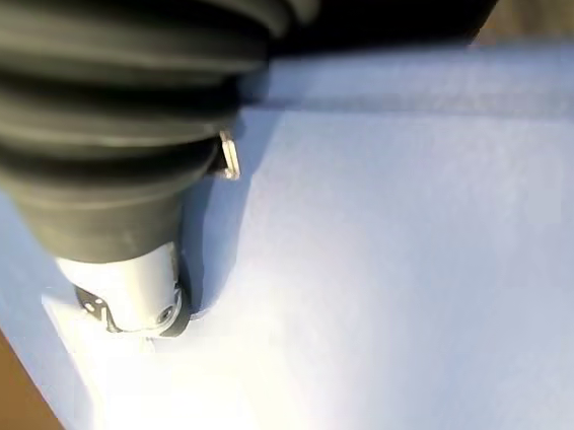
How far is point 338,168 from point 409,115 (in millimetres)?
20

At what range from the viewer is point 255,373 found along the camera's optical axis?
0.138 metres

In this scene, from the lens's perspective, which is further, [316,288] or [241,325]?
[241,325]

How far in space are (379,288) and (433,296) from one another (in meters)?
0.013

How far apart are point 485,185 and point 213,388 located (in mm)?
134

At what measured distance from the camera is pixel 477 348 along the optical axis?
80 millimetres

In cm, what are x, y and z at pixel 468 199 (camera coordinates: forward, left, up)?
(6.9, -3.9, 0.3)

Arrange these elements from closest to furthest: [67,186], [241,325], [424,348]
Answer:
[67,186], [424,348], [241,325]

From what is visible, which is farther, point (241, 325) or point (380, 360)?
point (241, 325)

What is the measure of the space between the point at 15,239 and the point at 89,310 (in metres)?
0.117

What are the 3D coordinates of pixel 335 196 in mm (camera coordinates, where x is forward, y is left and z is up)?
(81, -12, 5)

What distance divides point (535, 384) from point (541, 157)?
2.23 inches

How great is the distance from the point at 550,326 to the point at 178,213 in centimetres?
9.1

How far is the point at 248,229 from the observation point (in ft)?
0.313

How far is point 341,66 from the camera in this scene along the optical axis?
6.7cm

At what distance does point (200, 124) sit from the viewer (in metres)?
0.063

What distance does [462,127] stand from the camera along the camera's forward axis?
2.53 inches

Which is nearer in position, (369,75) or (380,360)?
(369,75)

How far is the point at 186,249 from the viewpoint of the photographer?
0.362ft

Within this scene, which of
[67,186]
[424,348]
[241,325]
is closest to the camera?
[67,186]

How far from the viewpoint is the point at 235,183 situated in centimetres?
9.0

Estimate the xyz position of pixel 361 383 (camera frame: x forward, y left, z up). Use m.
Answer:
(0.104, -0.025, -0.056)

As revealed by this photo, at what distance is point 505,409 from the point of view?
83mm
